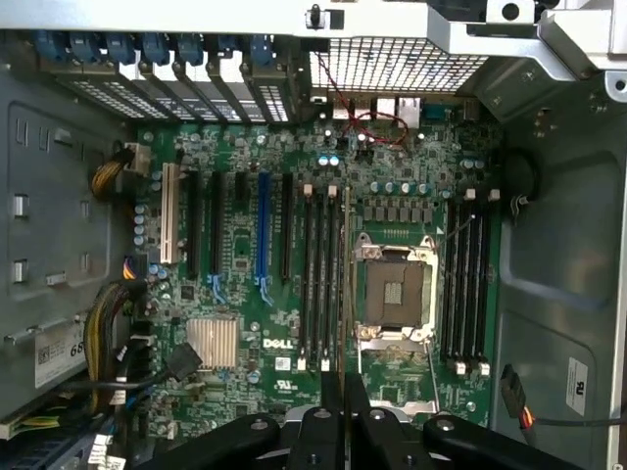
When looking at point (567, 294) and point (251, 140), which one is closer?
point (567, 294)

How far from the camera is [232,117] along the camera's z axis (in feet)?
1.080

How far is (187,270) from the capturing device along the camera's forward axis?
34.1 centimetres

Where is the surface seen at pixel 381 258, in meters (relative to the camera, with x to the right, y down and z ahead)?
(0.060, 0.017, 0.339)

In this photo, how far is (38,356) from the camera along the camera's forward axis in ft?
0.803

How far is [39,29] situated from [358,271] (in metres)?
0.268

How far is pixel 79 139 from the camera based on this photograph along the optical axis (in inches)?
10.80

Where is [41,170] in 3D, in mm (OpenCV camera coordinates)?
(-170, -43, 239)

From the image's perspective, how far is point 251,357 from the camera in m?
0.348

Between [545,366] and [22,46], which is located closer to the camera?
[22,46]

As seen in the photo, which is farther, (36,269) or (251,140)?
(251,140)

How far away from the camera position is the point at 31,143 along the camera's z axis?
0.230m

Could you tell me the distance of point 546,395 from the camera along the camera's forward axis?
259mm

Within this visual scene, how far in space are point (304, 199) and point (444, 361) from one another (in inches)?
7.49

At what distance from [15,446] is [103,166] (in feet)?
0.675

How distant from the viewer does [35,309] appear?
0.239m

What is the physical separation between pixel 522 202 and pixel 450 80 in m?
0.114

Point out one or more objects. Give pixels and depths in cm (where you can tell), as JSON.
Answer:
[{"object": "socket", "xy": [396, 293], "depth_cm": 34.1}, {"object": "ram", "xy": [345, 293]}]
